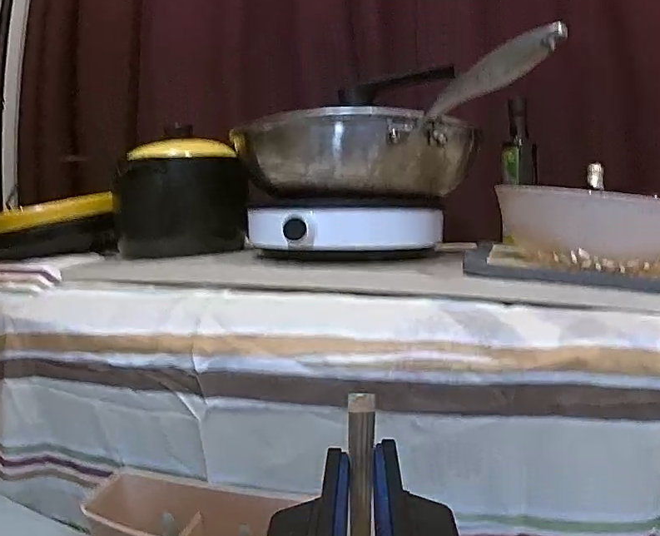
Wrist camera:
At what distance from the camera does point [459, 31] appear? It's roughly 85.3 centimetres from the lens.
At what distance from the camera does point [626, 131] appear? It's roughly 78.6 centimetres from the lens.
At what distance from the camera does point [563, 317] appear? It's roughly 40.9 centimetres from the lens.
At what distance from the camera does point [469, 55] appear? It's roughly 85.6 centimetres from the lens.
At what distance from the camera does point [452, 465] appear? It's roughly 40.0 centimetres from the lens.
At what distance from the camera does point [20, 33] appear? It's roughly 102.7 centimetres from the lens.
